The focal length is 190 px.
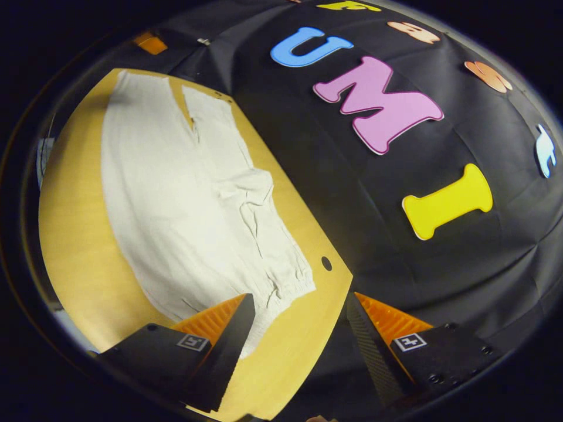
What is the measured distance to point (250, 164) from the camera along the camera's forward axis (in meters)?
0.557

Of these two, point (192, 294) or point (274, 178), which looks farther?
point (274, 178)

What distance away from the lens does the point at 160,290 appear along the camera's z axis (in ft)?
0.583

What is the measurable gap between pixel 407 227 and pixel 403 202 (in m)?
0.092

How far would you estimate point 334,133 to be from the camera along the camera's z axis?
0.536 metres

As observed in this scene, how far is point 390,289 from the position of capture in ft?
1.866

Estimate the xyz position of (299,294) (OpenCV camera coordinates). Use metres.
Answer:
(0.035, 0.197, 0.355)

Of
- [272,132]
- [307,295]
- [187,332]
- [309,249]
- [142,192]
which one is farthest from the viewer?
[272,132]

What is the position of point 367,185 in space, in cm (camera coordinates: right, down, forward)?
(25.6, -8.9, 51.7)

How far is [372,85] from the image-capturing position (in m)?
0.403

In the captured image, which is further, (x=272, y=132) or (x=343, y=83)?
(x=272, y=132)

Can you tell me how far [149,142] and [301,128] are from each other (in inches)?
19.49

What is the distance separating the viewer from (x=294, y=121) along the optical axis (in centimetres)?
61.5

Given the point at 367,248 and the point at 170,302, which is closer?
the point at 170,302

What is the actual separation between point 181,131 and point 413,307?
1014mm

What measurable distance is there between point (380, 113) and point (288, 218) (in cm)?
45.8

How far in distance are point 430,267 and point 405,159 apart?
40.9 cm

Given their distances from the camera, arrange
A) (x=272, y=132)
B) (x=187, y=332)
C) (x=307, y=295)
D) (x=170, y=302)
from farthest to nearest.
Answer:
(x=272, y=132)
(x=307, y=295)
(x=170, y=302)
(x=187, y=332)

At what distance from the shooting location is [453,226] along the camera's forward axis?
38.1 centimetres

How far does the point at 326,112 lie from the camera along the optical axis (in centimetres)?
52.8

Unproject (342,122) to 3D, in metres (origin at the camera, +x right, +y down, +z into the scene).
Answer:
(0.182, -0.319, 0.507)

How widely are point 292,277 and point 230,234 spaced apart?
0.547 feet

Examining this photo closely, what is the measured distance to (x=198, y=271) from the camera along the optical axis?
23.8 centimetres
